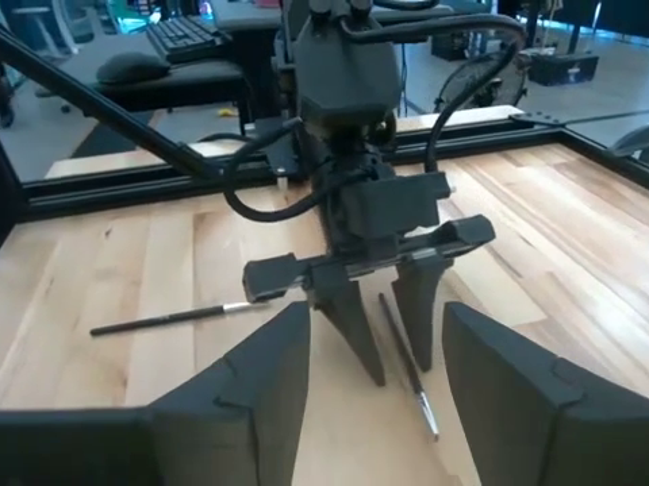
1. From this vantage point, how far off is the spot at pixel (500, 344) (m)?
The distance from the camera to the spot at pixel (500, 344) is 0.080 m.
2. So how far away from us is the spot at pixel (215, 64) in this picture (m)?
The estimated depth of the spot at pixel (215, 64) from the camera is 0.834 m.
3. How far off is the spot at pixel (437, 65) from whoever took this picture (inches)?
The estimated depth of the spot at pixel (437, 65) from the camera is 158.3 in.
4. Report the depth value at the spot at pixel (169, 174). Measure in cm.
Looking through the camera, the spot at pixel (169, 174) is about 55.1 cm away.
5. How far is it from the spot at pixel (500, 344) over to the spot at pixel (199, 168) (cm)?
Going straight from the spot at pixel (500, 344) to the spot at pixel (199, 168) covers 49.5 cm.
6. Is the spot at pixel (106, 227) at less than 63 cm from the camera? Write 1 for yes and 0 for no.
1
